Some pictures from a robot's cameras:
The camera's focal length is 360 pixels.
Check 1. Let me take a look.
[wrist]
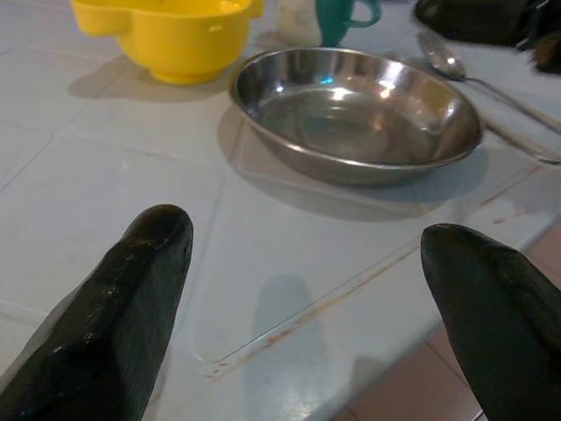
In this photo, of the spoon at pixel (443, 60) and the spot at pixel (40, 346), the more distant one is the spoon at pixel (443, 60).
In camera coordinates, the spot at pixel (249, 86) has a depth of 25.7 centimetres.
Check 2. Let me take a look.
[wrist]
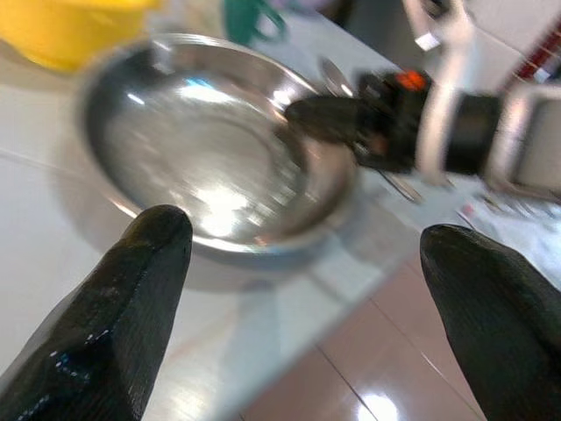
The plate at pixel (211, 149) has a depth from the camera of 24.4 centimetres.
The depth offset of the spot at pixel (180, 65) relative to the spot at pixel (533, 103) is 8.0 centimetres.
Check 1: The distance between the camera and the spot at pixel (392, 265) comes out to 17.6 centimetres.
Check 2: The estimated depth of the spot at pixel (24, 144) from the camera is 19.7 centimetres.
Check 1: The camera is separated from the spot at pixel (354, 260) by 17.5 centimetres.
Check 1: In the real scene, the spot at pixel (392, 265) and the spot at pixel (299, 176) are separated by 7.6 centimetres, point to point.
